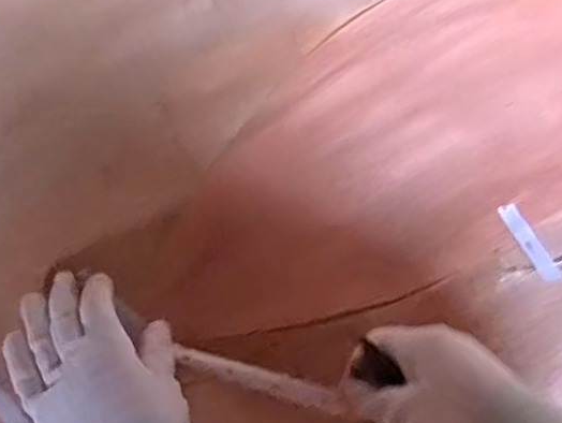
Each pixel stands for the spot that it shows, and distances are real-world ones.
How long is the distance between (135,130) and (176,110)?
3.4 centimetres

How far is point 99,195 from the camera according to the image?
51.7 cm

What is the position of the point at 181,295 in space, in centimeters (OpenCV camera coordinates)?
(-7.0, 6.0, 50.1)

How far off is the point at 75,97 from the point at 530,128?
13.55 inches

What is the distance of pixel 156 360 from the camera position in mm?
444

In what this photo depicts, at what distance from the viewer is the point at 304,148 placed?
0.526m

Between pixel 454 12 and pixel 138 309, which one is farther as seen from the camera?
pixel 454 12

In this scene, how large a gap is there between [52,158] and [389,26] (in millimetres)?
277

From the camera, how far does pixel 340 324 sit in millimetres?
502

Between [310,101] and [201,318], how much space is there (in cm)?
18.0

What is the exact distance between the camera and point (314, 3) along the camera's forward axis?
55.3cm

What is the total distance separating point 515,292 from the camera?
0.506m

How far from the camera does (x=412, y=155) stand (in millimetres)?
524

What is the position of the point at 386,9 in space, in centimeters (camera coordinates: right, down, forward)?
(8.2, -15.8, 55.3)

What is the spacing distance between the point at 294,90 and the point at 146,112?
11.3 centimetres

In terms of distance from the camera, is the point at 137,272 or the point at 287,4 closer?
the point at 137,272

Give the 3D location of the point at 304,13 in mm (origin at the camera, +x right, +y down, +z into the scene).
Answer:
(18, -154, 551)

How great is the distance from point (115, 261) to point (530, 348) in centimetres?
29.8

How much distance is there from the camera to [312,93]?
535 mm

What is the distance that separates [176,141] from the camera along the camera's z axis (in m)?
0.528
